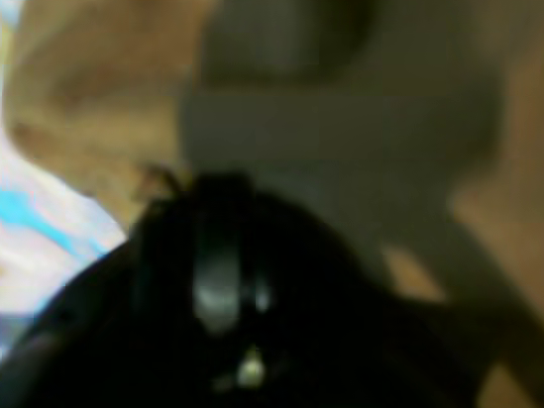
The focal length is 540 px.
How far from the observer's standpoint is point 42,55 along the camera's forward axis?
12.1 cm

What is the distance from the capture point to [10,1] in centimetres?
13.1

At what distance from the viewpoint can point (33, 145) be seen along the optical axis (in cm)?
13.0

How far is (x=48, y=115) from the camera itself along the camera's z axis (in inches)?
4.71

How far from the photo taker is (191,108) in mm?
125

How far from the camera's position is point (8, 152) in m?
0.138

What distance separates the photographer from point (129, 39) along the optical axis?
0.124 meters

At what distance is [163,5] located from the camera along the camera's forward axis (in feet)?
0.410

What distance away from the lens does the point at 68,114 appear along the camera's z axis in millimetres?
120

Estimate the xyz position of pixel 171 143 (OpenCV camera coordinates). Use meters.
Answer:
(-0.023, -0.014, 0.123)

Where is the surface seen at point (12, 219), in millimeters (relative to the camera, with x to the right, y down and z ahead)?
(-72, 4, 142)
